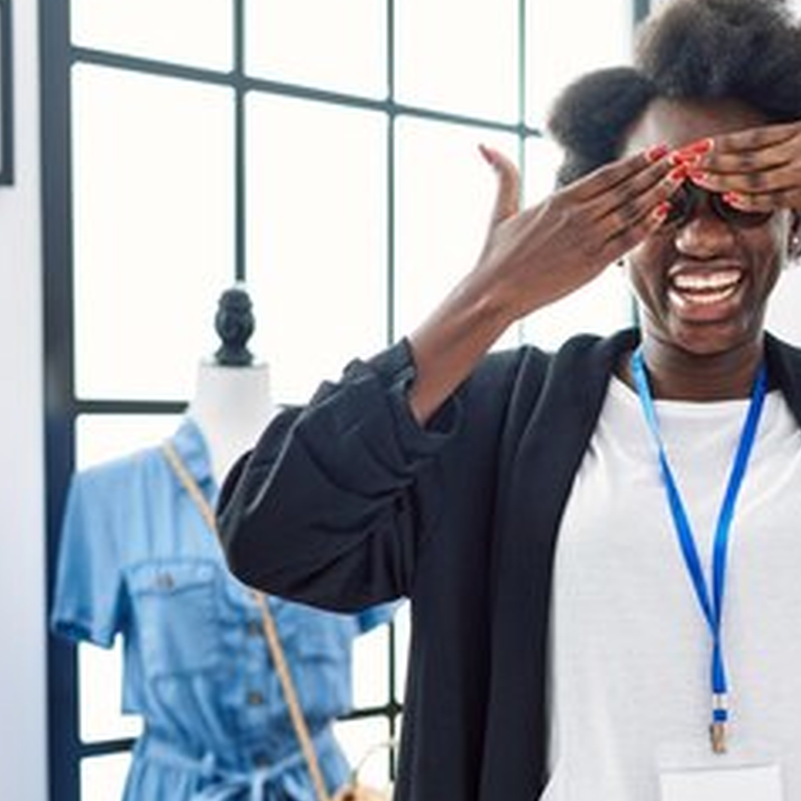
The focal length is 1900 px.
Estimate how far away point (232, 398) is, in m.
2.719
